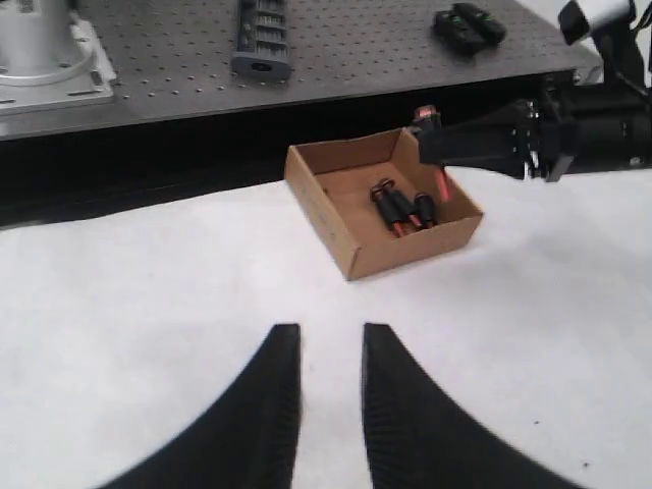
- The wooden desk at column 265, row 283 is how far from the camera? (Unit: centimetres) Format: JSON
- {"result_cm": null}
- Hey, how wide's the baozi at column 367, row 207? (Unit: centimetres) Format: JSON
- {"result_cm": null}
